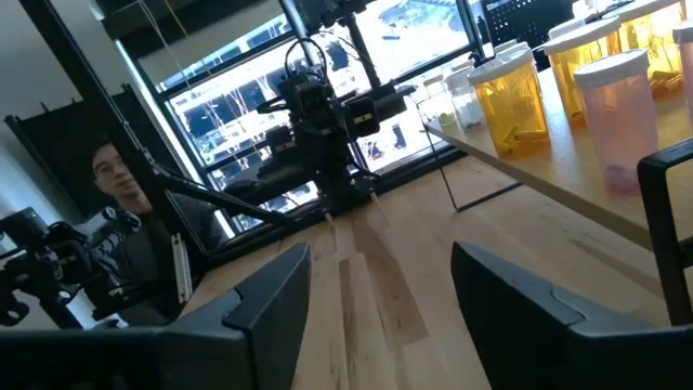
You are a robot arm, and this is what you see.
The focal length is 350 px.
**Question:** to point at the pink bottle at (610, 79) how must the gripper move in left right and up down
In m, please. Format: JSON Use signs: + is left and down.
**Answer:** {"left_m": -0.101, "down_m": -0.050}

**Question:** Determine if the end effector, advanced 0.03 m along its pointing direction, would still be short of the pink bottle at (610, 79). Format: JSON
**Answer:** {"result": true}

